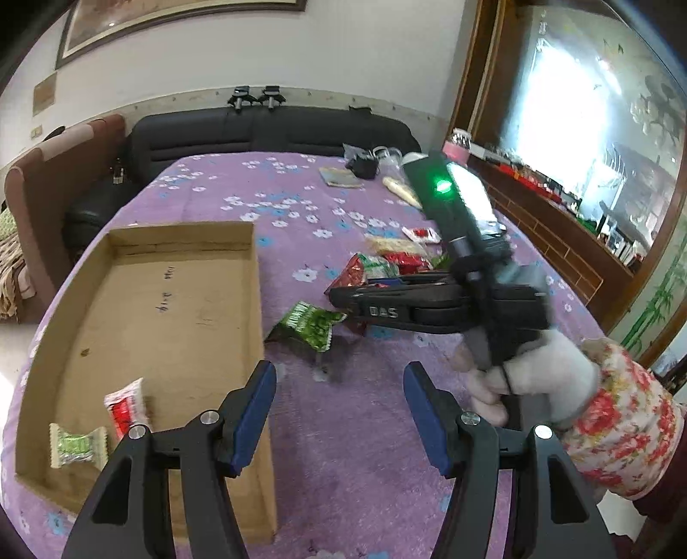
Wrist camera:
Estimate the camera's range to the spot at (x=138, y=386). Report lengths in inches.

Estimated at 5.4 inches.

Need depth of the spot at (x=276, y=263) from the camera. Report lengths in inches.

I'd estimate 11.7 inches.

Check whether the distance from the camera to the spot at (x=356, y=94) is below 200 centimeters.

Yes

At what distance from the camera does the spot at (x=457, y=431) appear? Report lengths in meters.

Maybe 0.068 meters.

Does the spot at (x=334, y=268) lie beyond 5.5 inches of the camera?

Yes

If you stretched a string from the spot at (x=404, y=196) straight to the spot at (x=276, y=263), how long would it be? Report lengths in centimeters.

I'd say 35.3 centimeters.

